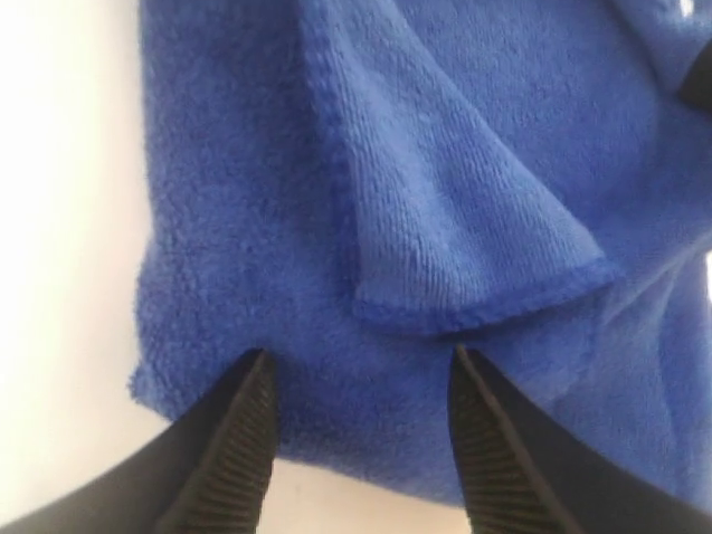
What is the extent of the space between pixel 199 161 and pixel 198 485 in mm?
64

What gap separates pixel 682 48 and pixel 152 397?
17.6 centimetres

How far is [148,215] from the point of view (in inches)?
5.31

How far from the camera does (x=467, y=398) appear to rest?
121 millimetres

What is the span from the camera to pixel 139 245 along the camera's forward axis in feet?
0.444

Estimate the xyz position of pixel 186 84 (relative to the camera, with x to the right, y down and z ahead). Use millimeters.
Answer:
(-36, -38, 114)

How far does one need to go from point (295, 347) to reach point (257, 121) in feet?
0.172

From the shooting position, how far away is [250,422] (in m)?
0.111

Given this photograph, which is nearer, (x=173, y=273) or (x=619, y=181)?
(x=173, y=273)

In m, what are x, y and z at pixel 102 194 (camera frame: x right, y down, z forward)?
(-0.060, -0.017, 0.131)

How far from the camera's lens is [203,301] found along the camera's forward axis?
0.118 metres

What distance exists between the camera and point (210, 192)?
11.7 centimetres

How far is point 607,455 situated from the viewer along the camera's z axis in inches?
3.06

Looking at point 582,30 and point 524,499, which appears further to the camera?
point 582,30

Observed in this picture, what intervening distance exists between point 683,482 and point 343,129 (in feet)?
0.597

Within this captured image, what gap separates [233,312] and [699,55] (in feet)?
0.512

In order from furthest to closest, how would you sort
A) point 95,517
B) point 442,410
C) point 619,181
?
point 619,181 > point 442,410 > point 95,517

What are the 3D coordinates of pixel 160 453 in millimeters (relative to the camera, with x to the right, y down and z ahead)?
(-27, 26, 79)

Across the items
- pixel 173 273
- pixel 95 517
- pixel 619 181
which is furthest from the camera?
pixel 619 181

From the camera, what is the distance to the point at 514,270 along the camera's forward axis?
0.462ft

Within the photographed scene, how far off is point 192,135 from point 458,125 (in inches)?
2.50

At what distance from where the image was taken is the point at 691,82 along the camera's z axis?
0.563ft

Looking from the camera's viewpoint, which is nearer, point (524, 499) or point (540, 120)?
point (524, 499)
